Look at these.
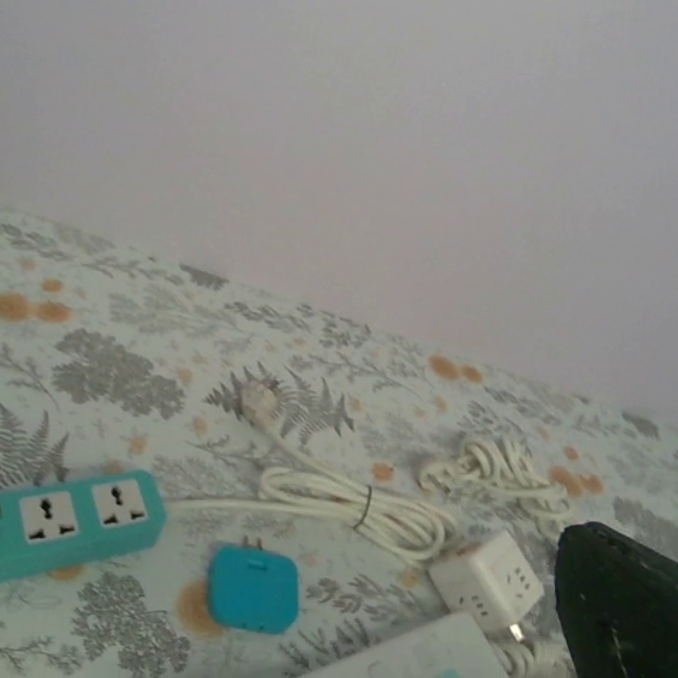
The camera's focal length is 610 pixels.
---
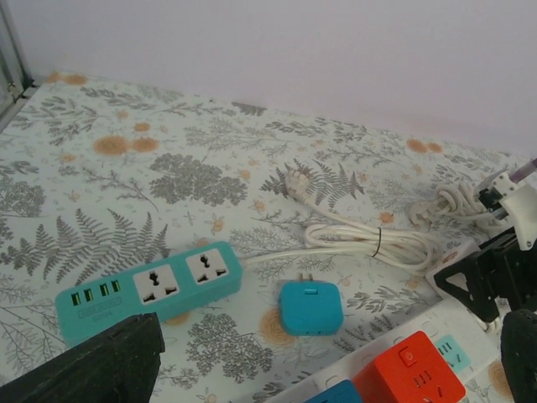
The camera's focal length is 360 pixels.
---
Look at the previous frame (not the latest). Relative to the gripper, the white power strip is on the right.
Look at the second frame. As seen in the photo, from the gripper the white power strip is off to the right.
